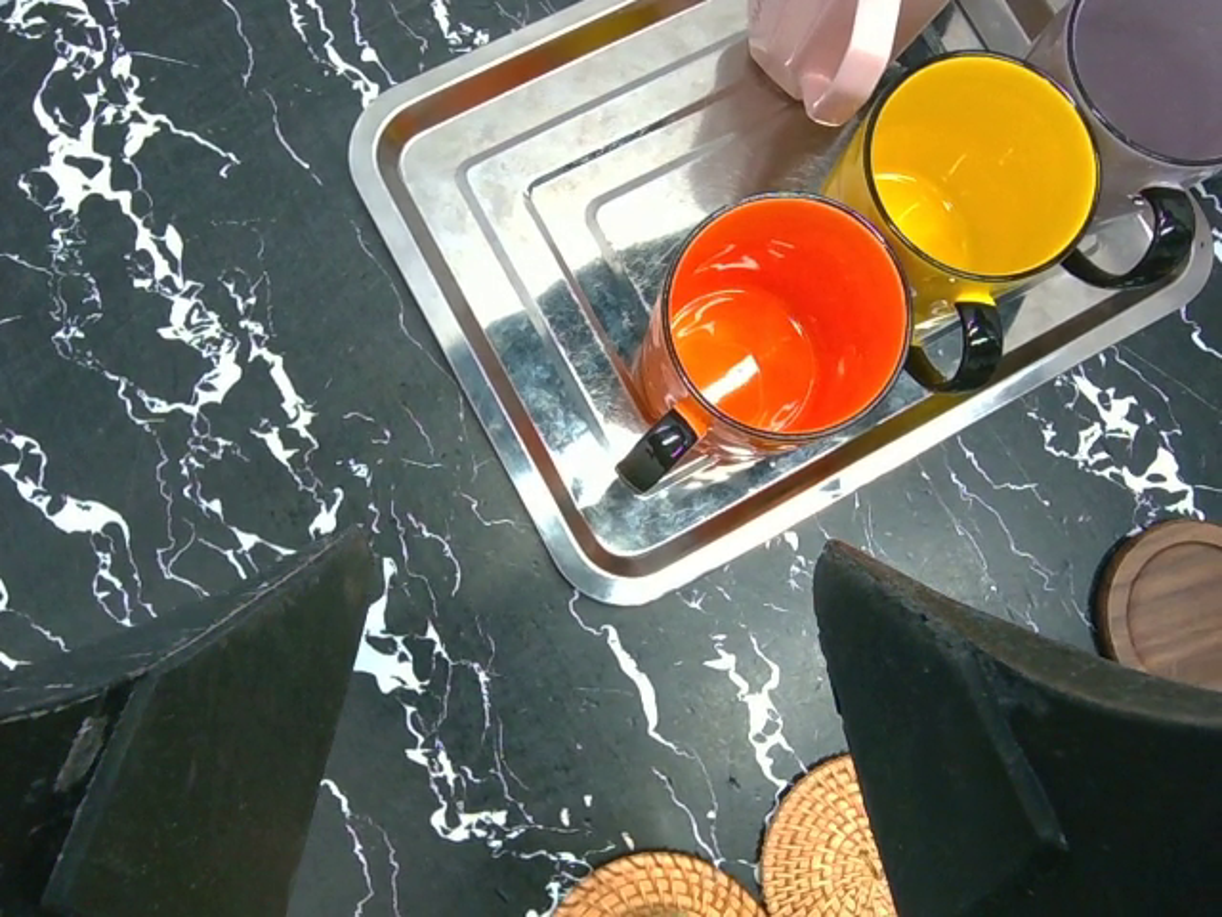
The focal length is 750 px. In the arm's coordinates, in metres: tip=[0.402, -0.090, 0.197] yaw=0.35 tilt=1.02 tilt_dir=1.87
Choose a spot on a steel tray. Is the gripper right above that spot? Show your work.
Steel tray: at (531, 176)
Spot straight below the gripper: (562, 567)
Offset right in the picture ~ -0.015 m
Offset up in the picture ~ 0.179 m
Picture right, in the arm's axes = (cos(yaw), sin(yaw)) = (cos(0.35), sin(0.35)) = (0.939, 0.343)
Picture up, in the arm's axes = (-sin(yaw), cos(yaw)) = (-0.343, 0.939)
Move = offset right * picture right + offset up * picture up = -0.015 * (0.939, 0.343) + 0.179 * (-0.343, 0.939) = (-0.075, 0.163) m
New position = tip + move = (0.402, -0.090) + (-0.075, 0.163) = (0.327, 0.073) m
Distance to move = sqrt((-0.075)**2 + 0.163**2) = 0.179 m
Lined up (within 0.02 m)? 0.179 >= 0.02, so no
